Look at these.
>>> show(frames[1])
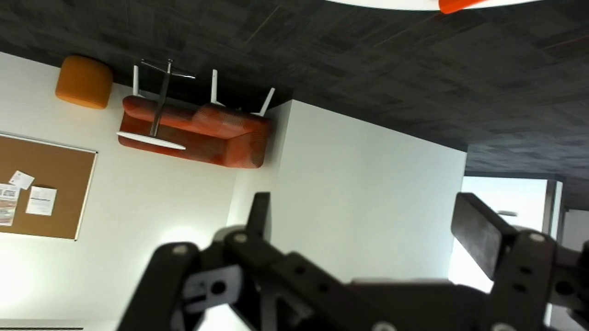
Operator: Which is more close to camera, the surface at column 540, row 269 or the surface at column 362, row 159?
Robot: the surface at column 540, row 269
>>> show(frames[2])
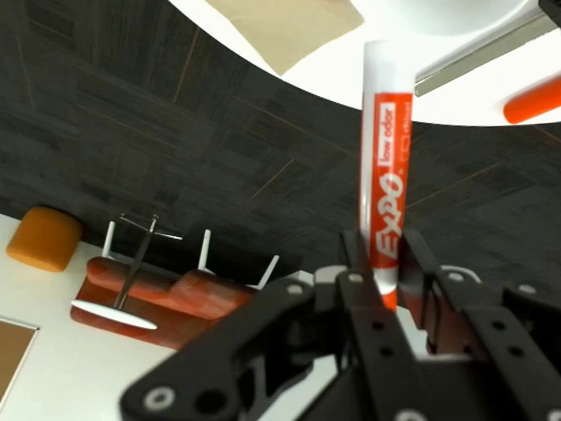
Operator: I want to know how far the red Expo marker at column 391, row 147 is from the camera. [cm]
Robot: 15 centimeters
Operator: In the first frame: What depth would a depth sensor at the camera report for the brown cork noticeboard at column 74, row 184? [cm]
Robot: 518 centimeters
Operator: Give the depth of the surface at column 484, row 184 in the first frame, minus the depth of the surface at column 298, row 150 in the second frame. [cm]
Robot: 479 centimeters
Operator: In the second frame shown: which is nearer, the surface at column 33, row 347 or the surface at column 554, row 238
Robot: the surface at column 554, row 238
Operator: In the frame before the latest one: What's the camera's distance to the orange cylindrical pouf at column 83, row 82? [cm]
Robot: 470 centimeters
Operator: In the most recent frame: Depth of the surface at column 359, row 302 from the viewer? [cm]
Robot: 11 centimeters
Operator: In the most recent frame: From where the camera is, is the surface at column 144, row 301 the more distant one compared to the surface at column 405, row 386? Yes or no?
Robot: yes
